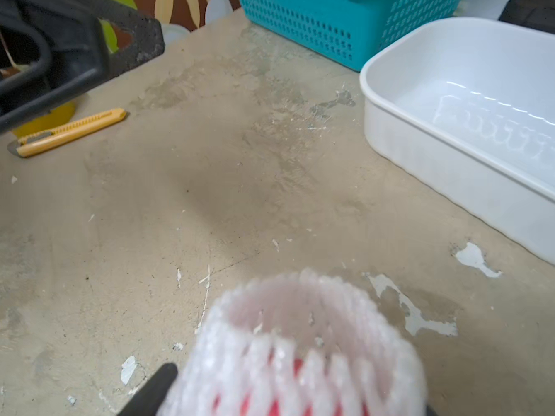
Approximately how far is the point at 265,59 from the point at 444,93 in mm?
252

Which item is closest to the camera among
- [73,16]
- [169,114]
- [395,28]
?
[73,16]

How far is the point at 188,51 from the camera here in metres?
0.49

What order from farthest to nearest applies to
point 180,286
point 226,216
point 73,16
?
point 226,216, point 180,286, point 73,16

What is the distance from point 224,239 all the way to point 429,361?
0.591 feet

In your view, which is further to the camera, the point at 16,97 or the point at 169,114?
the point at 169,114

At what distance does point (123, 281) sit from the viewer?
0.805 feet

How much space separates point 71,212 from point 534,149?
1.537 ft

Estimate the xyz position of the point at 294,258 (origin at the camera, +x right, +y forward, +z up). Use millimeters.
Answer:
(15, 236, -40)

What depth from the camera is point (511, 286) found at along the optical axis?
0.20 m

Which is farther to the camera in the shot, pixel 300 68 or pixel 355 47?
pixel 300 68

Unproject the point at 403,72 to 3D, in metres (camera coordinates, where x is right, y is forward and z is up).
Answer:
(0.134, 0.307, 0.134)

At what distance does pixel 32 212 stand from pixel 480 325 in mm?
439

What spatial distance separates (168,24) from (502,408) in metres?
0.69

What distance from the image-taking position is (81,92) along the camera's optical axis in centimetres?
8.0

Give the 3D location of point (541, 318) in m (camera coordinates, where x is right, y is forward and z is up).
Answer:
(0.177, 0.186, -0.069)

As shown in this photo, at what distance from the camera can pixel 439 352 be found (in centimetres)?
18.3

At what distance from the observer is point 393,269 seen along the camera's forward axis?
8.63 inches

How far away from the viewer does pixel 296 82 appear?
1.270 ft

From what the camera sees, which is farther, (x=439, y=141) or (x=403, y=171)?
(x=403, y=171)

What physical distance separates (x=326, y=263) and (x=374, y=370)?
0.564 ft

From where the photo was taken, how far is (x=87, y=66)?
7.7 centimetres
